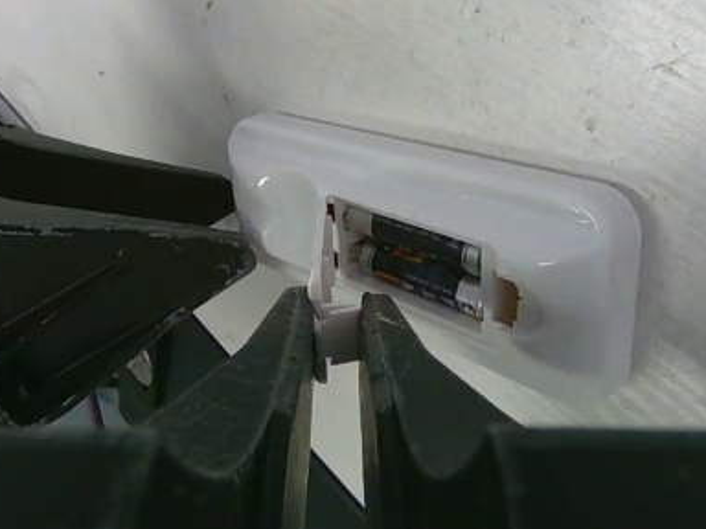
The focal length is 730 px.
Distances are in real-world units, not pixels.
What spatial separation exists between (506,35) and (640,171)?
0.041 meters

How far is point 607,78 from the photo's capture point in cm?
14.2

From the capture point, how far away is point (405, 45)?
17.8 cm

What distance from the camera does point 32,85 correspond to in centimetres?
38.6

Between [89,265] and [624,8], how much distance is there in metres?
0.142

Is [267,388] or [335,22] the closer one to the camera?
[267,388]

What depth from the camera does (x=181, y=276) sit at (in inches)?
7.94

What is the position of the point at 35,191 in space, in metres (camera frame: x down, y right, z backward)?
(-0.024, -0.102, -0.231)

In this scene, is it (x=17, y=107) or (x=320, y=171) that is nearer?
(x=320, y=171)

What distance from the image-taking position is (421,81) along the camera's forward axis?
0.178m

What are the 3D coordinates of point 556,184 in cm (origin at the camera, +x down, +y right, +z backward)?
(-1.7, 4.2, -14.9)

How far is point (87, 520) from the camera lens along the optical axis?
32 millimetres

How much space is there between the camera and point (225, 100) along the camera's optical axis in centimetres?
24.8

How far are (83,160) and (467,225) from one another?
0.445 feet

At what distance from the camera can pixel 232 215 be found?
0.863 ft

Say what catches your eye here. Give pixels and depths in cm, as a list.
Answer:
- white battery cover (326, 248): 17.7 cm

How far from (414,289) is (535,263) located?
1.55 inches

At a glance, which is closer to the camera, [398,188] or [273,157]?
[398,188]
